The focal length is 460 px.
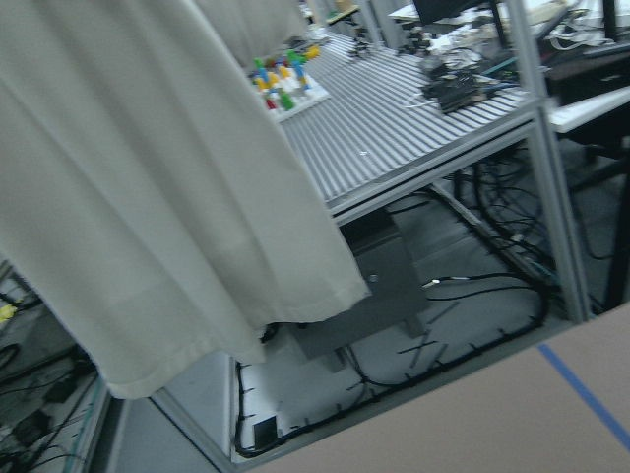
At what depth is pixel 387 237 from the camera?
4.159 ft

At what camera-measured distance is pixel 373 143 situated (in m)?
1.107

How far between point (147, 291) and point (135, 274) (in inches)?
1.93

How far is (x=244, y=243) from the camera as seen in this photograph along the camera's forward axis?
1.040 metres

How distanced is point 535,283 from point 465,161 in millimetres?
740

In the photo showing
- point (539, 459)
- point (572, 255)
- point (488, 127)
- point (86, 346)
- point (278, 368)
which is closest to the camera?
point (539, 459)

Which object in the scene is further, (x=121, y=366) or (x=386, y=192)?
(x=121, y=366)

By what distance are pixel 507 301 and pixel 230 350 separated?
0.934m

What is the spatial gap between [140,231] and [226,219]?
18.8 centimetres

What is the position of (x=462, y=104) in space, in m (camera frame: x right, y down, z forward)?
(0.336, -0.305, 1.043)

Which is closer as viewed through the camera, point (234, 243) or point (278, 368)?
point (234, 243)

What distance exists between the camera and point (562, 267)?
1132 mm

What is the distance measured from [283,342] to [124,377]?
795 mm

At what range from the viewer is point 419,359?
4.769ft

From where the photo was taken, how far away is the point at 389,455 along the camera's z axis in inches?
17.45

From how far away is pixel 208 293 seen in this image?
972mm

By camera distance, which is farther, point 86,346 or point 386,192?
point 86,346

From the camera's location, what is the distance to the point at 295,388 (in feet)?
5.199

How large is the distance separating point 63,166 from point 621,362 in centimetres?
94.0

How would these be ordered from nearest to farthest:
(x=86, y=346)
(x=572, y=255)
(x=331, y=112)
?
1. (x=86, y=346)
2. (x=572, y=255)
3. (x=331, y=112)

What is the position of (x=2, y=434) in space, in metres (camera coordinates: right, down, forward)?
(-1.443, 0.903, 2.093)

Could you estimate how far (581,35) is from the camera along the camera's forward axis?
3.503ft

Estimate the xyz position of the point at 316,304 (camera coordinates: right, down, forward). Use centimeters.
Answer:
(0.3, 15.5, 106.1)
